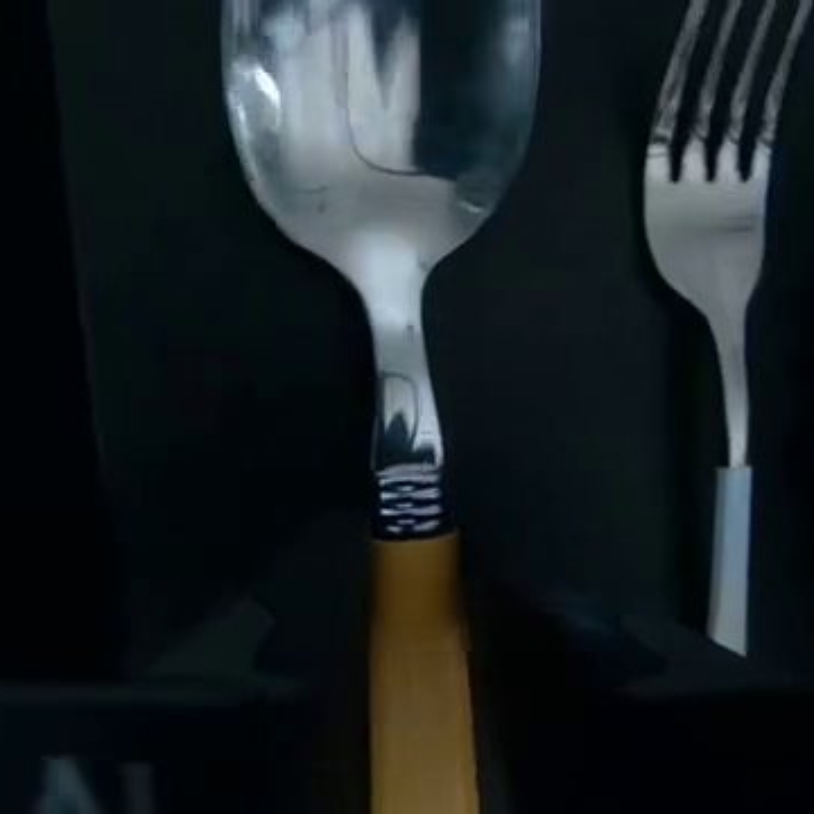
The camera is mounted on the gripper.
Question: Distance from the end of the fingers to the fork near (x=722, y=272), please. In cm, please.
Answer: The fork near (x=722, y=272) lies roughly 6.2 cm from the fingertips.

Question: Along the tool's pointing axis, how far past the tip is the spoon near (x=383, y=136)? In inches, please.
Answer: Looking down the gripper's axis, the fingertips are behind the spoon near (x=383, y=136) by 0.3 in.

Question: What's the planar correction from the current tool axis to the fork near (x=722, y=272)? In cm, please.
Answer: Aligning the claw with the fork near (x=722, y=272) in the gripper's frame takes 4.7 cm to the right and 3.8 cm up.

